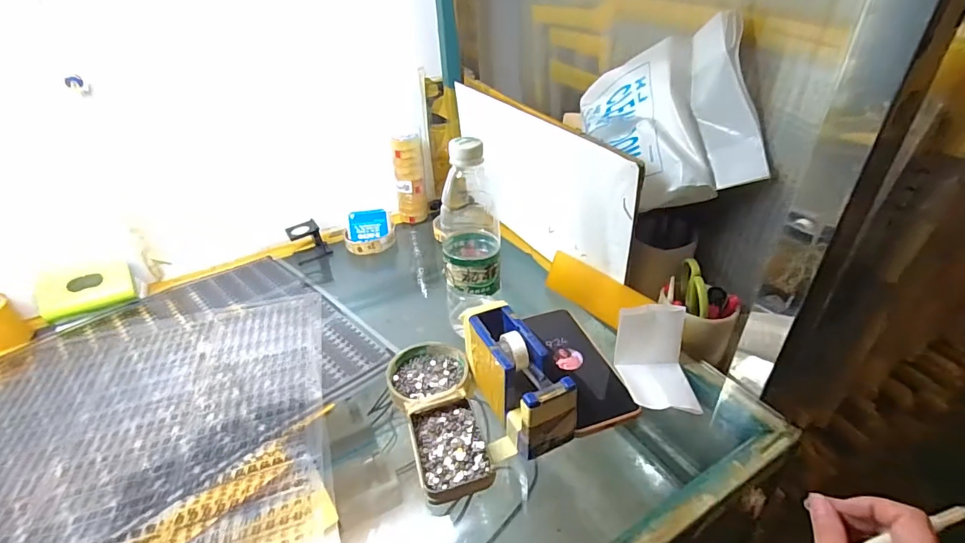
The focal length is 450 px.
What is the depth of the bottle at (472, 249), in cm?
48.8
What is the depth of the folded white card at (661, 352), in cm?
44.3
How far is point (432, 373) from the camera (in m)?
0.460
